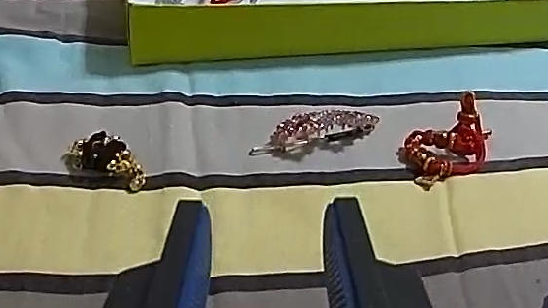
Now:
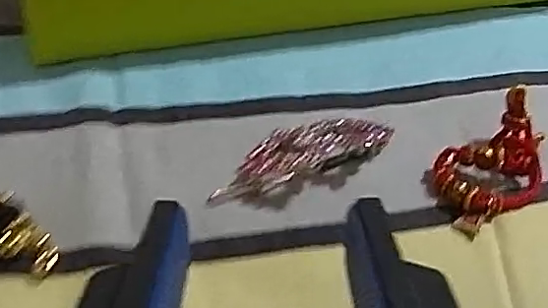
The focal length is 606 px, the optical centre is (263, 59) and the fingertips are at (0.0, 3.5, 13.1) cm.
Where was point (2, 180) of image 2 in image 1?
[110, 130]
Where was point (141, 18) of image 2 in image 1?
[206, 38]
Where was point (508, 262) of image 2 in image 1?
[452, 209]
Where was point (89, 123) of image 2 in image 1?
[169, 102]
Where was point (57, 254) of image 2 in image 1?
[145, 178]
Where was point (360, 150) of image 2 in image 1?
[355, 130]
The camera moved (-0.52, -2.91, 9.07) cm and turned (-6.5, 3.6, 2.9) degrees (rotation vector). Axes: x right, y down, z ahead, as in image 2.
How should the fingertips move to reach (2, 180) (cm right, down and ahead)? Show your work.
In image 1: (110, 130)
Lens distortion: significant, but it mostly cancels in the depth
Without the rotation = (110, 130) rotated by (6.5, -3.6, -2.9) degrees = (72, 70)
Parallax in y = 70 - 180 = -110 px
Pixels from centre = 70 - 59 = 11 px
Depth = (focal length * move down - pixels from centre * move ahead) / parallax = (606 * (-2.91) - 11 * 9.07) / (-110) = (-1763.46 - 99.77) / (-110) = -1863.23 / (-110) = 16.9 cm
Right of the camera: about -7.9 cm
Down from the camera: about 3.7 cm
From the fingertips = (right, down, depth) - fingertips = (-7.9, 3.7, 16.9) - (0.0, 3.5, 13.1) = (-7.9, 0.2, 3.8) cm
Is that point where the fingertips would close? no
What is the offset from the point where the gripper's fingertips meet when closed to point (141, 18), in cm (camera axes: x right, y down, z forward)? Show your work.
In image 1: (206, 38)
Lens distortion: small
Without the rotation = (206, 38) rotated by (6.5, -3.6, -2.9) degrees = (164, -28)
Parallax in y = -28 - 18 = -46 px
Pixels from centre = -28 - 59 = -87 px
Depth = (focal length * move down - pixels from centre * move ahead) / parallax = (606 * (-2.91) - (-87) * 9.07) / (-46) = (-1763.46 - (-789.09)) / (-46) = -974.37 / (-46) = 21.2 cm
Right of the camera = (x - centre x) * depth / focal length = (141 - 263) * 21.2 / 606 = -4.3 cm
Down from the camera = (y - centre y) * depth / focal length = (18 - 59) * 21.2 / 606 = -1.4 cm
From the fingertips = (right, down, depth) - fingertips = (-4.3, -1.4, 21.2) - (0.0, 3.5, 13.1) = (-4.3, -4.9, 8.1) cm
Is that point where the fingertips would close? no
